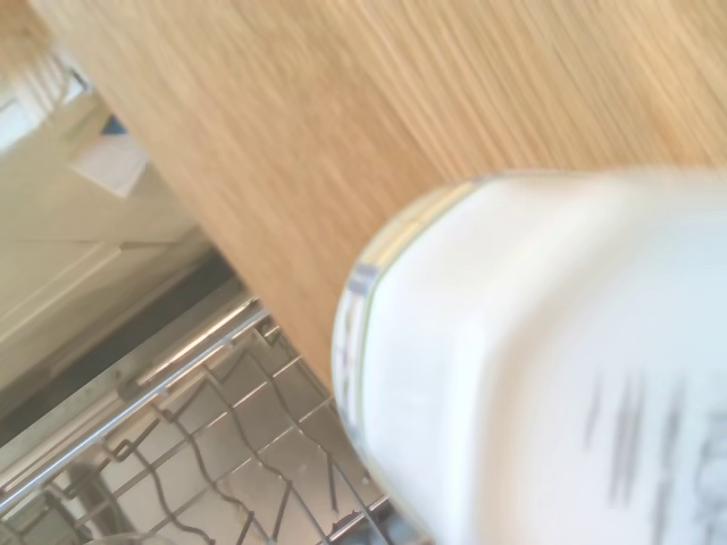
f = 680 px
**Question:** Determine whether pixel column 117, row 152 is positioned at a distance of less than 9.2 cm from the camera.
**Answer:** no

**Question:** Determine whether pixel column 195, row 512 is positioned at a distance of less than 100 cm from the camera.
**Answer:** yes

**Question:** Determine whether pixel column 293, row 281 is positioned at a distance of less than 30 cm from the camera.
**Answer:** yes

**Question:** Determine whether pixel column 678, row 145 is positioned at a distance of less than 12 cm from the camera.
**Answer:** no

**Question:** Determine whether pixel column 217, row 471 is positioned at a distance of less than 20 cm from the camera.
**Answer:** no

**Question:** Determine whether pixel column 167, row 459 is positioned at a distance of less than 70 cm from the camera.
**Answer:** yes

